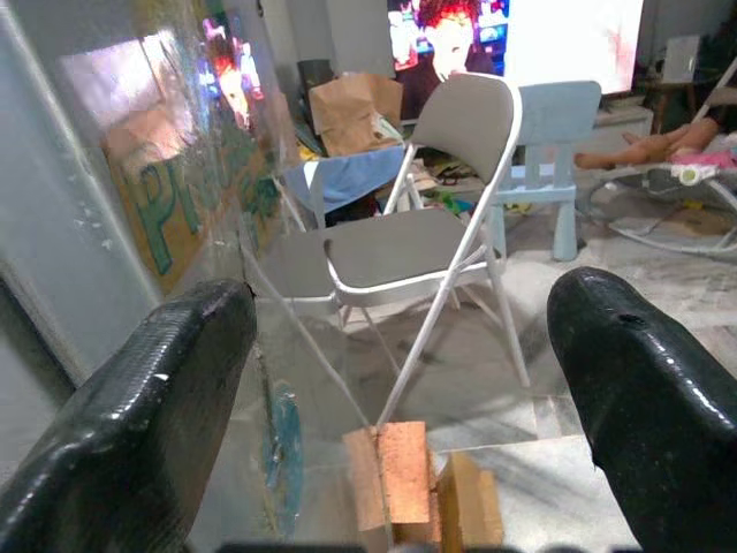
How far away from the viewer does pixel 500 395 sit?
1.128 meters

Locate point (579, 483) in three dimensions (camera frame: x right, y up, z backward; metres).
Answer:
(0.416, -0.409, -0.922)

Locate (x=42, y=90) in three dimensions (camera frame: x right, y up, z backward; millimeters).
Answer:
(-86, 49, -120)

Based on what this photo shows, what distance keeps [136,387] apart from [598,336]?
0.073 m

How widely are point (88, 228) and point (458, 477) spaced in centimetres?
89.8

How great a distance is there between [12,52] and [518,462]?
41.26 inches

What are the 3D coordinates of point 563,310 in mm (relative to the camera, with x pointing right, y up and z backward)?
(39, -7, -95)

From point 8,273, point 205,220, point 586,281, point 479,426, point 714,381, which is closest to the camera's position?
point 714,381

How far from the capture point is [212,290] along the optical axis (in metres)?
0.086

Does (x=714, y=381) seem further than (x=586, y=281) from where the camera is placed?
No

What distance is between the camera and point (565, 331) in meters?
0.092

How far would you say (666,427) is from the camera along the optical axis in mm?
64

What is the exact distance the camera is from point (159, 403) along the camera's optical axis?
0.061 meters

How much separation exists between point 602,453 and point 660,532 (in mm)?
14

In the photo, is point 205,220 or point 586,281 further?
point 205,220

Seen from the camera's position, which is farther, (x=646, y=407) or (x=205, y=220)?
(x=205, y=220)

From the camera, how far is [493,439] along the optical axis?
40.43 inches

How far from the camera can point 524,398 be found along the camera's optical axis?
3.650 feet

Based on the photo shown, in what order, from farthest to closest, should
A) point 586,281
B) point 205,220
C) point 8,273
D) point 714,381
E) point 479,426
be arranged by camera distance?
point 479,426
point 205,220
point 8,273
point 586,281
point 714,381

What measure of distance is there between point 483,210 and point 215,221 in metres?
0.728

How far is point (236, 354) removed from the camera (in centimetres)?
9.1

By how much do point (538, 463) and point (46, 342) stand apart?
39.79 inches

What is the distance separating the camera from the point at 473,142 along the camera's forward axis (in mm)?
949
